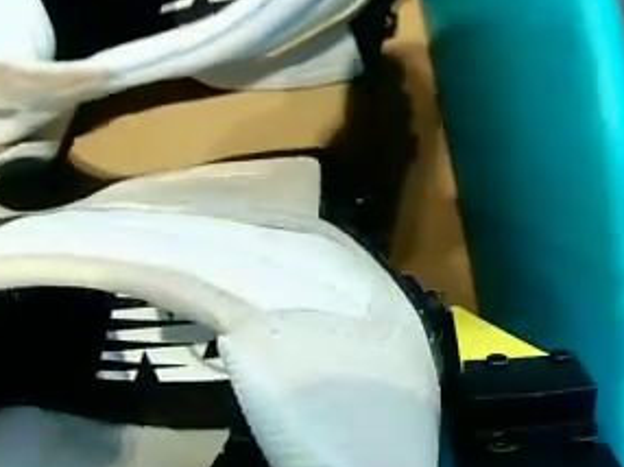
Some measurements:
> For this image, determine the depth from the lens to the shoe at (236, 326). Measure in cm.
7.7
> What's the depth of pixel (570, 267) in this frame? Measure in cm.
10.6
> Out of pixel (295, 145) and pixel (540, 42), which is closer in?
pixel (540, 42)
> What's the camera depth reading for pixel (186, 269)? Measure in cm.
8.3
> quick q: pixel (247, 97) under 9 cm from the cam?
no
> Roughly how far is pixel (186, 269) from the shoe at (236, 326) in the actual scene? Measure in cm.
1.4
